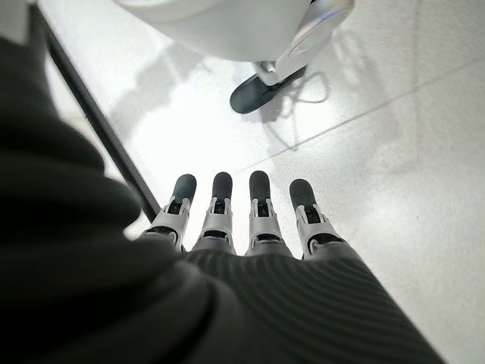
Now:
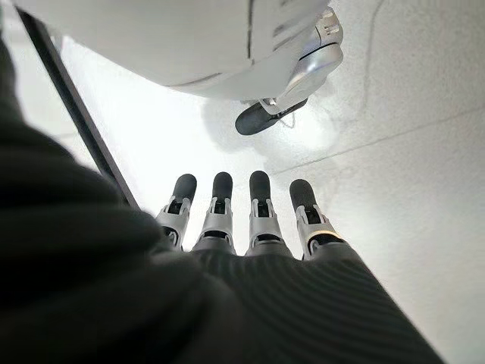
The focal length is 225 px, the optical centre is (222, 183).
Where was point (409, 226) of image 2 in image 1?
[478, 179]
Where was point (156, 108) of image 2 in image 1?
[166, 80]
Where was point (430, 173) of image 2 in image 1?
out of view
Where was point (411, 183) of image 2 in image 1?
[476, 123]
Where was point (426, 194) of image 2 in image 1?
out of view
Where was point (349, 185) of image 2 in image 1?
[399, 136]
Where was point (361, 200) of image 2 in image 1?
[416, 154]
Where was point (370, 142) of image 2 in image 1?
[420, 80]
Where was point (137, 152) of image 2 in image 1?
[149, 132]
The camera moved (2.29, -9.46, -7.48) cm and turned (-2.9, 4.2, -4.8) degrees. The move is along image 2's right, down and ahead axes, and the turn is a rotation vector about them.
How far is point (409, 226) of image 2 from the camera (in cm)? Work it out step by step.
Same point in image 1: (478, 179)
Lens distortion: too large to triangulate
Depth by eye ≈ 54.9 cm
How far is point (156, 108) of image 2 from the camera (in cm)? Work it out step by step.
Same point in image 1: (166, 80)
Lens distortion: small
Corrected for the turn = (166, 80) rotated by (2.9, -4.2, 4.8) degrees = (156, 58)
Disparity in y = 58 - 108 = -50 px
Pixels from centre = 58 - 183 = -125 px
Depth = (focal length * move down - pixels from centre * move ahead) / disparity = (225 * (-9.46) - (-125) * (-7.48)) / (-50) = (-2128.5 - 935) / (-50) = -3063.5 / (-50) = 61.3 cm
